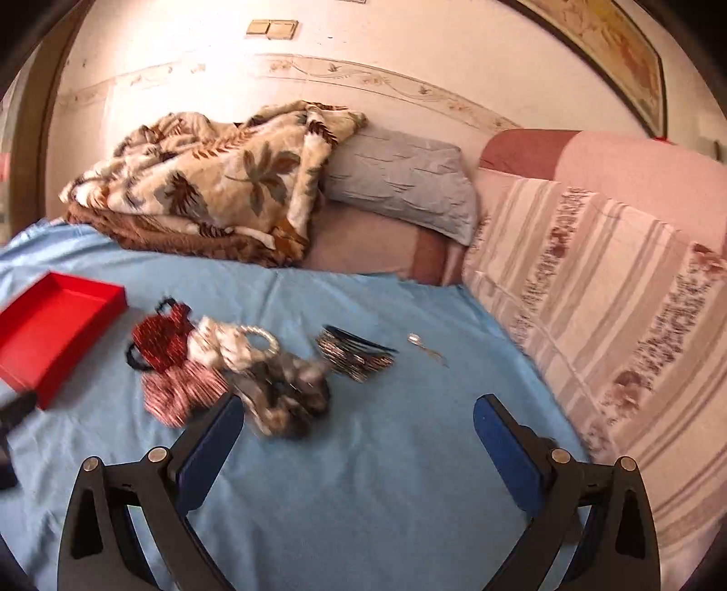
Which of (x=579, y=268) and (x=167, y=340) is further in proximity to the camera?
(x=579, y=268)

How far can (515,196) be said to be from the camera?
49.7 centimetres

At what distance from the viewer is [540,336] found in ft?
1.303

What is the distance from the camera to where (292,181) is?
0.511 m

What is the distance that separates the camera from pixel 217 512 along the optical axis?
158 millimetres

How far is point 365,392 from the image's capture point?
1.054 ft

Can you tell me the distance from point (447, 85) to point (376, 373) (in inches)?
36.60

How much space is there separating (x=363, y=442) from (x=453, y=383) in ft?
0.559

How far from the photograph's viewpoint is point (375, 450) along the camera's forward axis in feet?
0.831

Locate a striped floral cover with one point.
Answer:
[604,291]

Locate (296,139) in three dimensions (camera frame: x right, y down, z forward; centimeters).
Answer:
(-13.3, -37.3, 50.3)

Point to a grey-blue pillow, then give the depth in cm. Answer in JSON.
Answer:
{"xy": [400, 181], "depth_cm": 55.3}

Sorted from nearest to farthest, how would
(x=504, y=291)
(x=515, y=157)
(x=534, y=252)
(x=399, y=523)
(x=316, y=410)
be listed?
(x=399, y=523) → (x=316, y=410) → (x=534, y=252) → (x=504, y=291) → (x=515, y=157)

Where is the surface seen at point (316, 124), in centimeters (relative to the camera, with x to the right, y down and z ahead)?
(-9.0, -41.1, 49.8)

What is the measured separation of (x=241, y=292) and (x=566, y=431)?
0.556 m

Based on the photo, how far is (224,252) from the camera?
544mm

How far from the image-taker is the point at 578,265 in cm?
32.8

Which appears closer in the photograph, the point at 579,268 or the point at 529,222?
the point at 579,268

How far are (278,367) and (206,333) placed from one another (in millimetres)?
91
